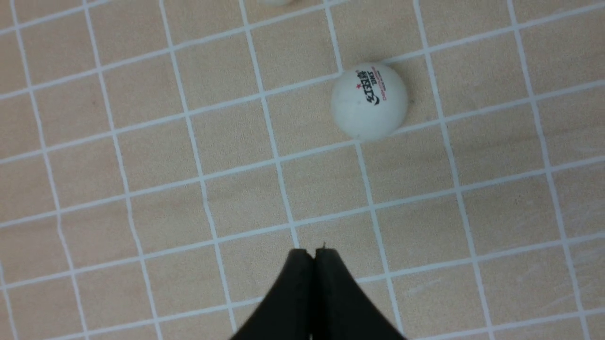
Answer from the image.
- Let's figure out how wide the table tennis ball at x=368, y=91 is. (Unit: cm) Round it. Say it as you would aloud.
- Four centimetres
- Guess how far the table tennis ball at x=368, y=91 is from the lens. (Unit: cm) Round it. Say it as you would aloud.
- Twenty centimetres
